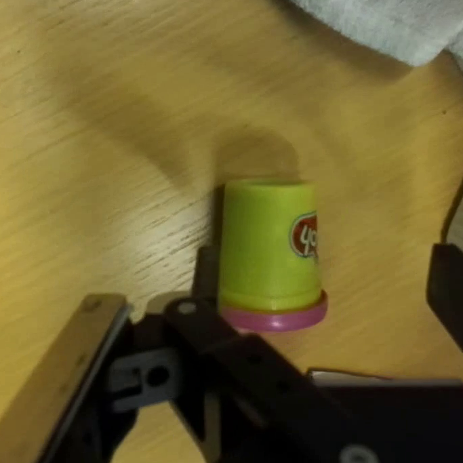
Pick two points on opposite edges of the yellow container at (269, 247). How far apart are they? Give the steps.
Physical size ≈ 5.7 cm
Edges: (272, 179), (272, 332)
Size in pixels = 332 - 179 = 153 px
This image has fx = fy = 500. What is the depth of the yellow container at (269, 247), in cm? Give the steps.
Distance = focal length · physical size / size in pixels = 500 · 5.7 / 153 = 18.6 cm
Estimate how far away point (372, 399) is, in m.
0.088
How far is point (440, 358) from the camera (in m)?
0.275
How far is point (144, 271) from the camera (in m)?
0.222
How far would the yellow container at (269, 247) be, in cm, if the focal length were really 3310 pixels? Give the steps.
Distance = focal length · physical size / size in pixels = 3310 · 5.7 / 153 = 123.3 cm
